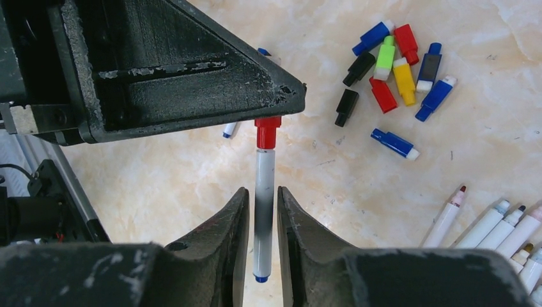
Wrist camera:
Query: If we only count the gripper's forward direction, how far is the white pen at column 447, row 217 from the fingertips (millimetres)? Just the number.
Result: 21
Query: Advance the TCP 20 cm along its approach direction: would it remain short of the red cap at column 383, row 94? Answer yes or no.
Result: no
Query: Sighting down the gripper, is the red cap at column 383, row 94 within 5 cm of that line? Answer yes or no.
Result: no
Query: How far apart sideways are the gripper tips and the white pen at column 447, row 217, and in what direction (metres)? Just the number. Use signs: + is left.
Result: -0.142
